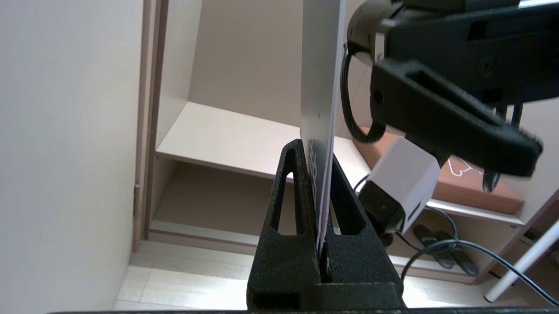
> What depth would a depth sensor at the camera report for point (507, 205)? Round it.
Roughly 118 centimetres from the viewpoint.
> Give me the range from the camera to point (146, 236). Round it.
Somewhere near 100 centimetres.
> Find the distance between point (361, 149) and the camera. Round it.
Roughly 126 centimetres from the viewpoint.
